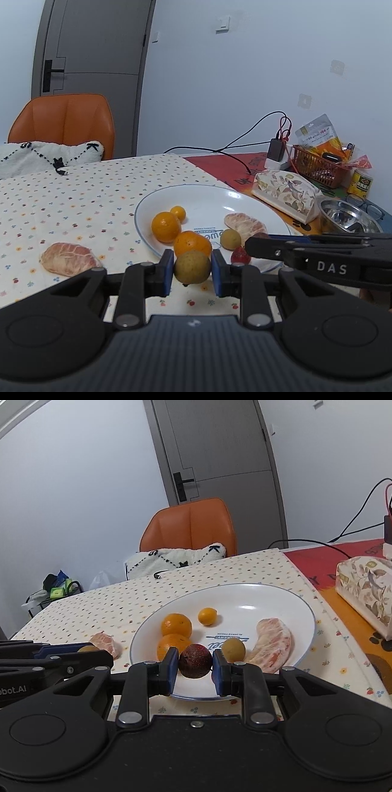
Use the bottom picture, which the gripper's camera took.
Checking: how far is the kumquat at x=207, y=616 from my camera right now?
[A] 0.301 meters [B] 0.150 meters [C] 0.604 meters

[A]

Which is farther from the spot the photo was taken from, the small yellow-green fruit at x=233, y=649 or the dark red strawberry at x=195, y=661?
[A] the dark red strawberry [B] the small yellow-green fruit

[B]

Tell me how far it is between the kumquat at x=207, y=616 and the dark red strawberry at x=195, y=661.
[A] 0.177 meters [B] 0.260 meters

[A]

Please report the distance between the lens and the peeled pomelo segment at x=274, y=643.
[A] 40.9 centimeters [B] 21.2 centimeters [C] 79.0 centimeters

[B]

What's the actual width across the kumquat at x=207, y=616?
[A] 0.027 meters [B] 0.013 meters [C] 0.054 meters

[A]

